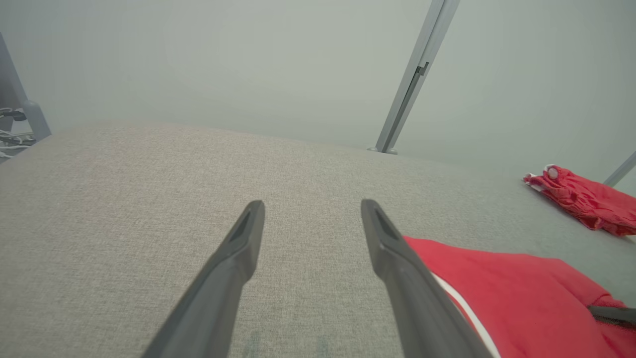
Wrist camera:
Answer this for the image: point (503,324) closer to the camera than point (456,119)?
yes
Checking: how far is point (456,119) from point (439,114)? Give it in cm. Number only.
6.4
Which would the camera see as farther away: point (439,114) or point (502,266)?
point (439,114)
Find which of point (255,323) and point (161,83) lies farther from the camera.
point (161,83)
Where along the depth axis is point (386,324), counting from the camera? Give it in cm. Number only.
18.7
